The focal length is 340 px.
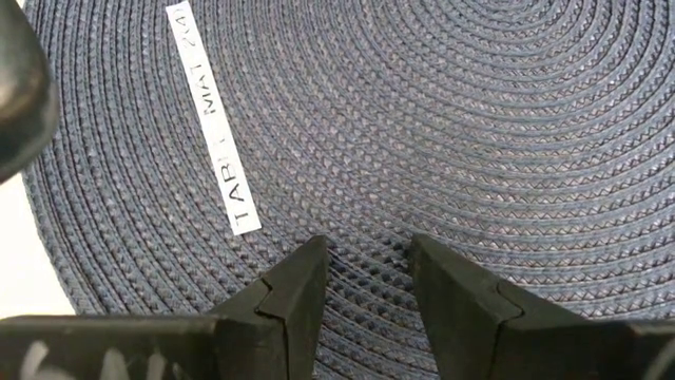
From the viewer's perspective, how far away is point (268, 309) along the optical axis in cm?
6.1

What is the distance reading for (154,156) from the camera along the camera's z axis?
0.367 feet

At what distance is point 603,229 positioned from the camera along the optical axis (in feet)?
0.351

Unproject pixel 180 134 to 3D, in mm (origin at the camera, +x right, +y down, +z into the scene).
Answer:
(-53, -20, 114)

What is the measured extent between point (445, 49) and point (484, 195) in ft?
0.183

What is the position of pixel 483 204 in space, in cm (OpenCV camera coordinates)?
(4.6, 0.3, 10.9)

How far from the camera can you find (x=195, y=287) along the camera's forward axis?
10.4 centimetres

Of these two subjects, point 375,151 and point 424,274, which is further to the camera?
point 375,151

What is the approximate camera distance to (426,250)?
0.300ft

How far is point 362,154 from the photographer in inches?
4.39

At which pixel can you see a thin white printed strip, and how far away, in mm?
(212,117), 115 mm

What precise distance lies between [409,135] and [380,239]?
0.116 feet

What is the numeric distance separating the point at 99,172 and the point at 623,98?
0.178 meters

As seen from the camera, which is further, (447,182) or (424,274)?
(447,182)

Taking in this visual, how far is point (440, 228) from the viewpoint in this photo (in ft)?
0.359

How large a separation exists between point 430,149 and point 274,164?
5.2cm

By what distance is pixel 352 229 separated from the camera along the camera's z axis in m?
0.107
